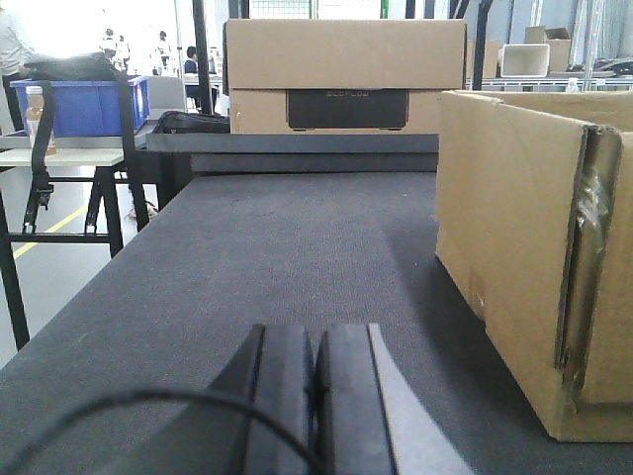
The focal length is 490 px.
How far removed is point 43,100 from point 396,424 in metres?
1.67

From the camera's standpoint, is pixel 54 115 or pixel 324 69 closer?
pixel 324 69

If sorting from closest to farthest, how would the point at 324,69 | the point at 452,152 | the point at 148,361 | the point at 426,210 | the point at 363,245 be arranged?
the point at 148,361
the point at 452,152
the point at 363,245
the point at 426,210
the point at 324,69

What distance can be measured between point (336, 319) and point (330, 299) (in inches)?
1.57

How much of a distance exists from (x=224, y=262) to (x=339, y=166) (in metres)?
0.51

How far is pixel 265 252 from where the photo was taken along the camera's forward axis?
612 mm

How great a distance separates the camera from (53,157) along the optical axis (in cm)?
145.5

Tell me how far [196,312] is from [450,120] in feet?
1.05

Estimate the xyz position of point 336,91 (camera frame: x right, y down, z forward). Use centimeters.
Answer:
(6.2, -25.7, 100.7)

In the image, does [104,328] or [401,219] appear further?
[401,219]

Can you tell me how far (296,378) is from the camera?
85 millimetres

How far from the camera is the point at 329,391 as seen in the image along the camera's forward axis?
8.1 cm

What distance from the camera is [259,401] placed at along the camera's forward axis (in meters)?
0.08

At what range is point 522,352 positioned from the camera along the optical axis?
0.34 m

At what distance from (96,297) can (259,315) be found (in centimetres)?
18.3

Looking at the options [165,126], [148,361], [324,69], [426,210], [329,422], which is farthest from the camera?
[165,126]

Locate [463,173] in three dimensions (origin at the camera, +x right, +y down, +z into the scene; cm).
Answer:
(14.8, -4.0, 46.6)

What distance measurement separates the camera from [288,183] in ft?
3.12

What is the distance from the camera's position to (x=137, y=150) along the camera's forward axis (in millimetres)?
1484

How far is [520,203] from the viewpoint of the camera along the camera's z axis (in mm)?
332

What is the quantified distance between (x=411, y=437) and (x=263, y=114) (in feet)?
3.21

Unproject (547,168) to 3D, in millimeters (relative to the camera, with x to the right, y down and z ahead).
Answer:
(141, -28, 290)
